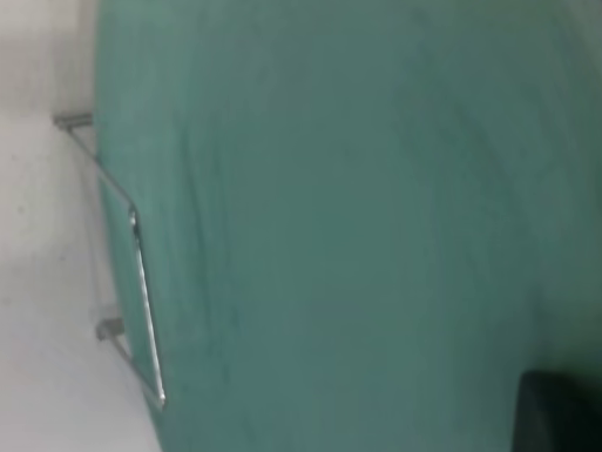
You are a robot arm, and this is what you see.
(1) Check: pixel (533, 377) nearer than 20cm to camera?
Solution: yes
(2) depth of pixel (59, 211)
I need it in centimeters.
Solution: It's roughly 28.9cm from the lens.
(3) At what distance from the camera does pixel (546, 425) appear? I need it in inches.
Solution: Roughly 4.1in from the viewpoint.
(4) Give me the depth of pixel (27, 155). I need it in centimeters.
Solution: The camera is 28.1cm from pixel (27, 155).
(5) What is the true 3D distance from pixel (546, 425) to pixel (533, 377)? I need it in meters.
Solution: Roughly 0.019m in a straight line.
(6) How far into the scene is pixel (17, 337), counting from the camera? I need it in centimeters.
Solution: About 29.2cm from the camera.
